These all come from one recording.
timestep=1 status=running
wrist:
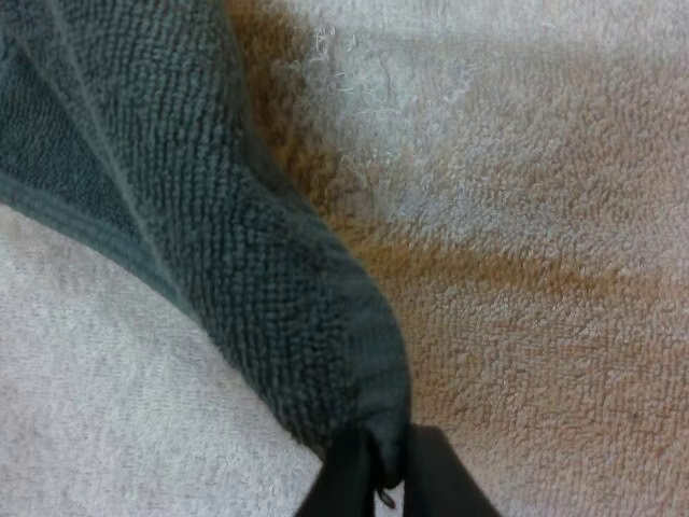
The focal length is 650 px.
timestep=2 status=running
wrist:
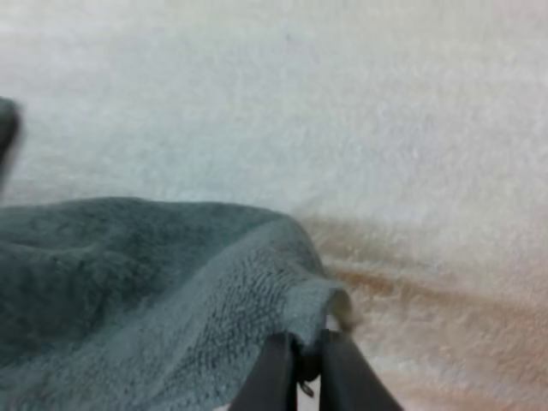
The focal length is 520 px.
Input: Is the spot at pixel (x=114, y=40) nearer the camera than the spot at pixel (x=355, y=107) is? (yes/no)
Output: No.
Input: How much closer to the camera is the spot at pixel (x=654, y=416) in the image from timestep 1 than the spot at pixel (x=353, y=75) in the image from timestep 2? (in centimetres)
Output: 23.4
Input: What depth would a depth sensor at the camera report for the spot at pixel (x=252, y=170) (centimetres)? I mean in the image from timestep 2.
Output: 44.3
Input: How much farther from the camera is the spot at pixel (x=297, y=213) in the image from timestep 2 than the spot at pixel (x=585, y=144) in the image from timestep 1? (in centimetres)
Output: 22.3
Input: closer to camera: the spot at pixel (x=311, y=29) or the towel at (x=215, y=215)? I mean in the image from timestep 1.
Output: towel at (x=215, y=215)
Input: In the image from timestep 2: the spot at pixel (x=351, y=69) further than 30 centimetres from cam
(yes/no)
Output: Yes.
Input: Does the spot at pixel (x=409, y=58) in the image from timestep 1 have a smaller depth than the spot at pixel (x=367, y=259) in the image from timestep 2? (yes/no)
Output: Yes.
